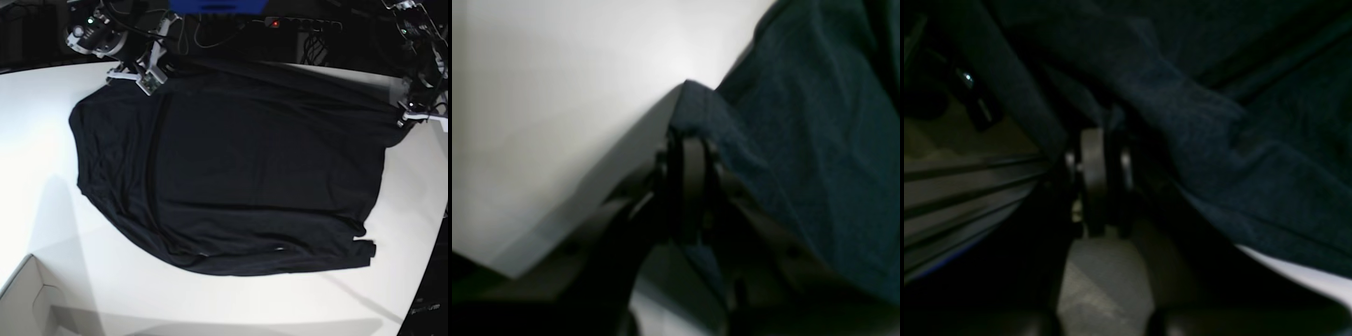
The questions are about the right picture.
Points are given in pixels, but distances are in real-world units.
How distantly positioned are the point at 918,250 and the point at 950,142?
3.190ft

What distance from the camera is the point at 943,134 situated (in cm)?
93.7

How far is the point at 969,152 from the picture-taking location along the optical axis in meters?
0.934

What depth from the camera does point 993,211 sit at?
0.207 metres

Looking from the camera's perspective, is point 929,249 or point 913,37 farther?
point 913,37

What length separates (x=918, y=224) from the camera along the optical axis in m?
0.147

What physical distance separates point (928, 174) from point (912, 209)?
40mm

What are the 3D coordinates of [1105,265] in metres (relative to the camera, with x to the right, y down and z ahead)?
(-0.083, 0.353, 0.922)

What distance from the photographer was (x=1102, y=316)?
3.082ft

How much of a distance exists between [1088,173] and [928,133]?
1.152 meters

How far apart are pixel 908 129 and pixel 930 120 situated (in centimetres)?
10.5

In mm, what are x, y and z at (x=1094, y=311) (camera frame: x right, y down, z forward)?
(-128, 536, 941)

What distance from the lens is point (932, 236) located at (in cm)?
15.5

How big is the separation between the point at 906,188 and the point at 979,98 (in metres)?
0.858

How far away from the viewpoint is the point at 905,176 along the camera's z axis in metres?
0.165

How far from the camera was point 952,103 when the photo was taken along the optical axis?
36.47 inches

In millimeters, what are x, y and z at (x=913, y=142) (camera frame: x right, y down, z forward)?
(-855, -99, 947)

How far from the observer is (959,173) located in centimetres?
20.6

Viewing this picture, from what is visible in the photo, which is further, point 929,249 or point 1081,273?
point 1081,273

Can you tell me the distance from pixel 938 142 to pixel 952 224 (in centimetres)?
100.3
